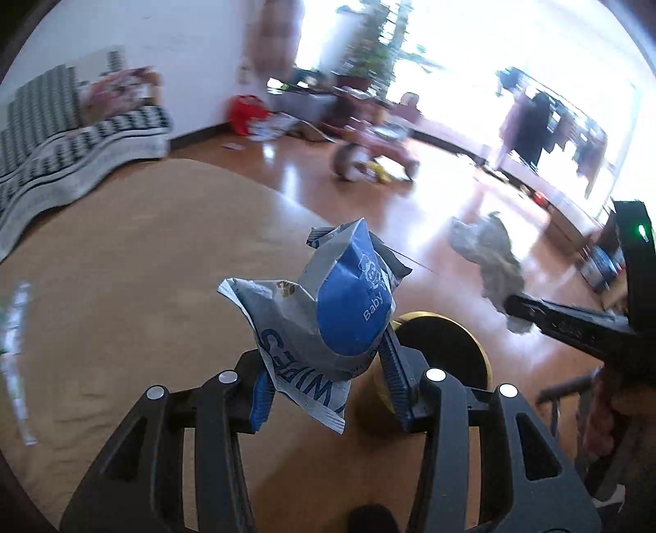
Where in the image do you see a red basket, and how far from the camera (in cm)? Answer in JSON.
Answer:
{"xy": [245, 112], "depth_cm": 170.1}

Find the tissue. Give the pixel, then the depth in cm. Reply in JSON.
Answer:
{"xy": [492, 262], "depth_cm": 19.3}

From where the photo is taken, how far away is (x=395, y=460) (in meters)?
0.152

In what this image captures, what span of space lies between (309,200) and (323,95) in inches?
58.61

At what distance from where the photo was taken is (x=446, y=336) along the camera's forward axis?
48.4 centimetres

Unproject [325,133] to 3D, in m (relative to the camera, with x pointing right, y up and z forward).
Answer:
(-0.033, 1.196, 2.019)

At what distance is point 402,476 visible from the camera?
142 millimetres

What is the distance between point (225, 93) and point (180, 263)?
2096mm

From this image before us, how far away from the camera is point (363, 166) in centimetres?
131.8

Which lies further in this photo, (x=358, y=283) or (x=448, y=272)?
(x=448, y=272)

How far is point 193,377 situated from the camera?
0.516 feet

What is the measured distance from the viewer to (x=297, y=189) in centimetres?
125.6

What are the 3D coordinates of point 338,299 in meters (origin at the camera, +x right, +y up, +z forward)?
(0.003, -0.011, 0.086)

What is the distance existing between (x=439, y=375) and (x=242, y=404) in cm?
6.4

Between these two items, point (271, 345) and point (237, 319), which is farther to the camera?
point (237, 319)

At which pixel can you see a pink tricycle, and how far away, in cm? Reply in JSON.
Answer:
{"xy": [369, 151], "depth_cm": 134.5}

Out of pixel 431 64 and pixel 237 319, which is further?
pixel 431 64

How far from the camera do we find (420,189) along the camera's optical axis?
1.531 m

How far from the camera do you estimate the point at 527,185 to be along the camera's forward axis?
7.234ft

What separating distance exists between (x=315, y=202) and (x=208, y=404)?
1177 millimetres

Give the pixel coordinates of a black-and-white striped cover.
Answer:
[74, 151]
